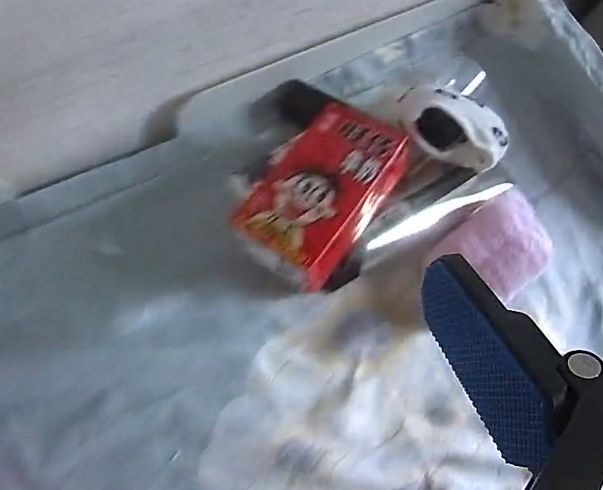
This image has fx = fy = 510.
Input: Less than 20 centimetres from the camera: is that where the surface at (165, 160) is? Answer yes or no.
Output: No
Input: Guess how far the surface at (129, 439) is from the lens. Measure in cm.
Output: 25 centimetres
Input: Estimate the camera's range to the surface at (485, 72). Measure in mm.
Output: 360 millimetres
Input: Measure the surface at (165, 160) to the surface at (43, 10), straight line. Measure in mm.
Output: 146 millimetres
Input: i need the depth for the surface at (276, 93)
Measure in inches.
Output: 12 inches
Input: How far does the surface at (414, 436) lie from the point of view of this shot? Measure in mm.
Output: 279 millimetres
